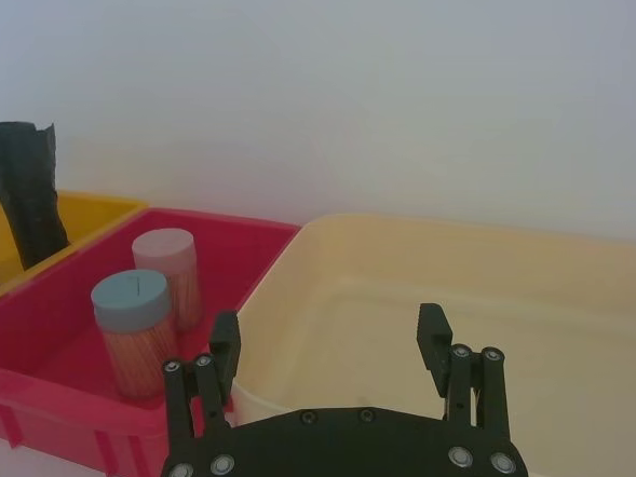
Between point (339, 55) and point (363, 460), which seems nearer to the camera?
point (363, 460)

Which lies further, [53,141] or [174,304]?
[53,141]

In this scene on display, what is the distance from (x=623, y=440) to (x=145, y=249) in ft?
1.195

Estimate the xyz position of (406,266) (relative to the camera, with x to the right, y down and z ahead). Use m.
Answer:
(0.085, 0.027, 0.411)

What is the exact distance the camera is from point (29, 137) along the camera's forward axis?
365mm

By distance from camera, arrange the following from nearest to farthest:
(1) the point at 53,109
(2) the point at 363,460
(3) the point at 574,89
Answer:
1. (2) the point at 363,460
2. (3) the point at 574,89
3. (1) the point at 53,109

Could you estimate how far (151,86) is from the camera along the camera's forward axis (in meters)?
0.436

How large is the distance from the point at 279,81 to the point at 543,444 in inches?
14.07

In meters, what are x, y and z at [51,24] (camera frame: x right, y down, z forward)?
(-0.279, -0.225, 0.436)

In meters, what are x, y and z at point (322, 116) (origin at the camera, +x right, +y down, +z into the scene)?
(0.004, -0.116, 0.401)

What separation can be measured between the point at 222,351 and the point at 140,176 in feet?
1.279

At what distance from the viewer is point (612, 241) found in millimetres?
360

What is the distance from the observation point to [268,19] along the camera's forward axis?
0.374 m

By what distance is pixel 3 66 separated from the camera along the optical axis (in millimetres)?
475

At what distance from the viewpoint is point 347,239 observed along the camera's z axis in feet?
1.357

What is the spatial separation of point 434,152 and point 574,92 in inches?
4.51

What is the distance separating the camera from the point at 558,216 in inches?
14.79

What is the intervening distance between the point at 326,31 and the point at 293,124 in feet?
0.292

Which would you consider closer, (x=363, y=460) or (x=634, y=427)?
(x=363, y=460)

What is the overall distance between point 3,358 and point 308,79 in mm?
330

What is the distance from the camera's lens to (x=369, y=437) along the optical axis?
110mm

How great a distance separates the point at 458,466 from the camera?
0.102m

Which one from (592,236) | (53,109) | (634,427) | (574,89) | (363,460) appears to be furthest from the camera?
(53,109)
